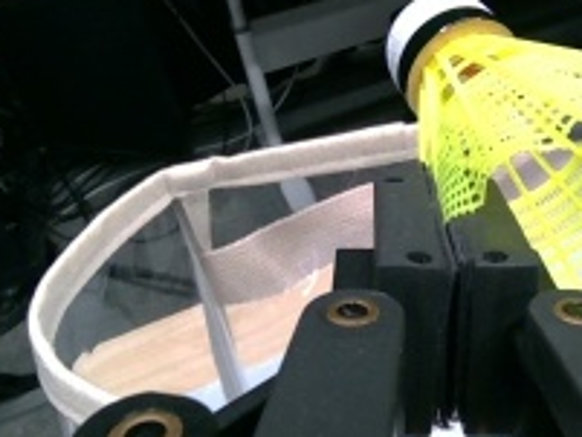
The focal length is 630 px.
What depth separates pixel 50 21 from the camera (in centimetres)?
159.5

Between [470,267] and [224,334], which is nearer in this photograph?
[470,267]

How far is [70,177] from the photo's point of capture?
6.375ft

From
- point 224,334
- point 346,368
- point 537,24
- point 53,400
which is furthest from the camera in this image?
point 537,24

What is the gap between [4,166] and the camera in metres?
1.873

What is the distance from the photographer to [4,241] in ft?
5.206

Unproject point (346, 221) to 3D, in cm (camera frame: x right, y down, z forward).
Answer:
(2.2, 0.1, 24.7)

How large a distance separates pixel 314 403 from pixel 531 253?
0.128 feet

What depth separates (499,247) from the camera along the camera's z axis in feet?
0.277

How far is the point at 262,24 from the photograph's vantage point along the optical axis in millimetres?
1641

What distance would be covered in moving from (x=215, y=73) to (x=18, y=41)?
0.506 metres

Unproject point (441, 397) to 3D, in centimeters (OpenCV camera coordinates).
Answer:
(2.1, 2.6, 8.7)

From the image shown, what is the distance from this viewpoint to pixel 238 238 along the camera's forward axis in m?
0.237

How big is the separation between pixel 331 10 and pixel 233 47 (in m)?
0.331

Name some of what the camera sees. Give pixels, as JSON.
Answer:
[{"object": "clear plastic bag", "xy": [209, 290]}]

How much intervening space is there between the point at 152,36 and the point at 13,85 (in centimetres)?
45.5

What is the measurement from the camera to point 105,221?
0.627ft

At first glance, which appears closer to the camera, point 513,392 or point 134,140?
point 513,392
